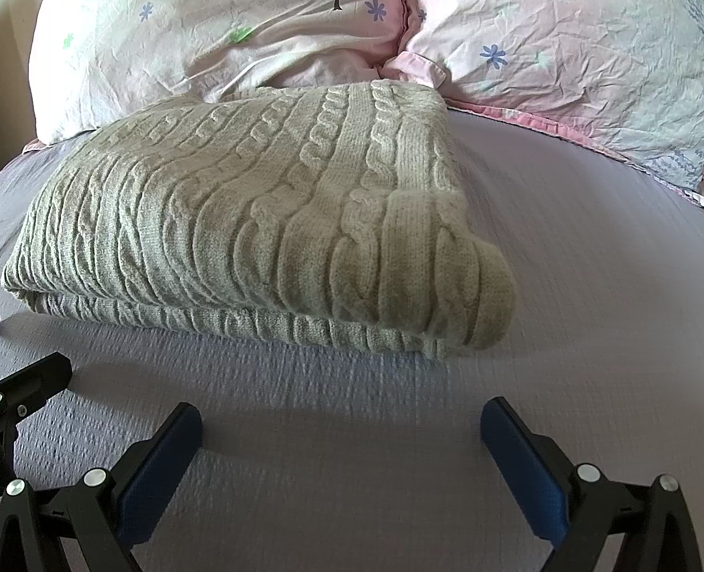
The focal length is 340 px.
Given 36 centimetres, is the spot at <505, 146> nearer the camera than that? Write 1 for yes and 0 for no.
1
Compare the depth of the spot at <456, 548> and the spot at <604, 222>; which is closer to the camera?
the spot at <456, 548>
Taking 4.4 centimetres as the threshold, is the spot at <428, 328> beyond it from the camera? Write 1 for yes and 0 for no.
1
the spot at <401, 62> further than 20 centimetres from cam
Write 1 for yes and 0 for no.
1
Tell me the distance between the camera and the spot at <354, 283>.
8.6 centimetres
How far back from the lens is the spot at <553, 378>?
11.7 centimetres
